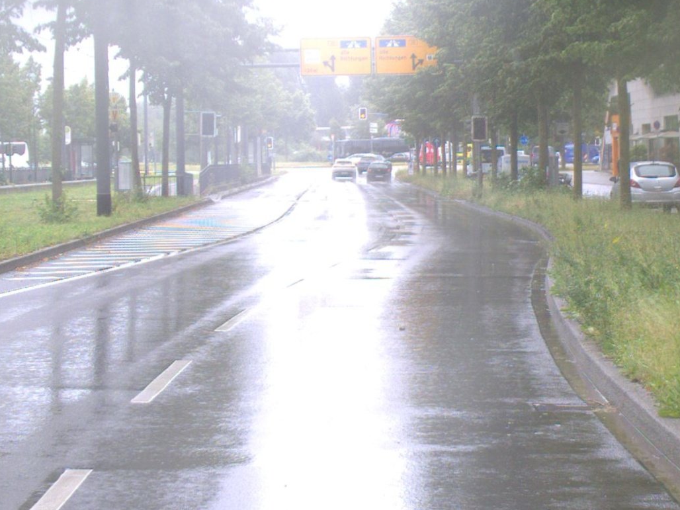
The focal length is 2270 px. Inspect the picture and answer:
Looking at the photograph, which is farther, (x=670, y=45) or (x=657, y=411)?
(x=670, y=45)

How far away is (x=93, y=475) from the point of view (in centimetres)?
1075

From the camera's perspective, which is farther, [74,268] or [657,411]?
[74,268]

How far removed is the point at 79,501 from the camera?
10.1 metres

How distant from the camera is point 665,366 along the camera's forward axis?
1438 cm

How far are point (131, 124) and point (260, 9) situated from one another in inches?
325

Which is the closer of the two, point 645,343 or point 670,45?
point 645,343

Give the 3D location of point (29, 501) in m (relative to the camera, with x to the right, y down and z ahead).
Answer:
(-1.36, 1.07, 9.97)

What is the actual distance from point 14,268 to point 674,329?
46.7ft

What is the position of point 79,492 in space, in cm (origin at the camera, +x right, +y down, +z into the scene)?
(-118, 106, 1027)

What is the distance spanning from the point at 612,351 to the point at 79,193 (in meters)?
32.0

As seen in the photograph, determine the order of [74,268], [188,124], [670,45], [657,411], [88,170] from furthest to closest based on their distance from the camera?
[188,124] > [88,170] > [670,45] > [74,268] > [657,411]

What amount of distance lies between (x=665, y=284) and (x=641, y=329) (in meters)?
2.46

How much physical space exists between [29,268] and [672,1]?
46.2 ft

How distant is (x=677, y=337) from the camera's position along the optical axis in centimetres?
1595

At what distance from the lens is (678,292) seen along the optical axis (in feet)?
59.7

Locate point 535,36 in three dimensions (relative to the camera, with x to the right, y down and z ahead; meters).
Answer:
(5.94, -6.59, 68.63)

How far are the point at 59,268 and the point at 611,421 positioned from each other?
14382 mm

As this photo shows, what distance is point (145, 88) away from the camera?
7467 centimetres

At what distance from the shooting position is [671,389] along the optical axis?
13.4m

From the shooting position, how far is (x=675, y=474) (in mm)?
12478

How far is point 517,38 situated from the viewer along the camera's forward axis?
69.1m

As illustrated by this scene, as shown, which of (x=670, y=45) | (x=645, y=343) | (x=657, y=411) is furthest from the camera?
(x=670, y=45)
